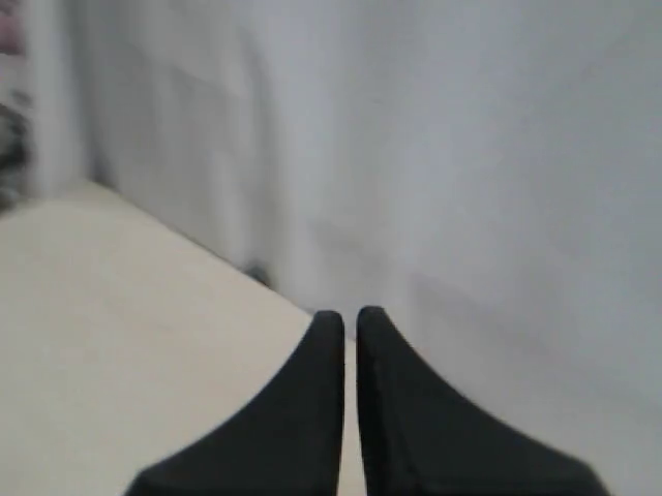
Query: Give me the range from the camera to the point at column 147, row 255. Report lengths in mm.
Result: Roughly 600 mm from the viewpoint.
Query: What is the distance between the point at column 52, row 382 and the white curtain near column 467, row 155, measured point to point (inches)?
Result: I'd say 15.8 in.
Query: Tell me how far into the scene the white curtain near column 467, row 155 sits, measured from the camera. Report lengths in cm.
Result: The camera is 38.2 cm from the white curtain near column 467, row 155.
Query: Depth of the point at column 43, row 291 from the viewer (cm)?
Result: About 52.9 cm.
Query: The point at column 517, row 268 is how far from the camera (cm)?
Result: About 40.5 cm.
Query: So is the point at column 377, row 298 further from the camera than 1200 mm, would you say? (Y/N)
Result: N
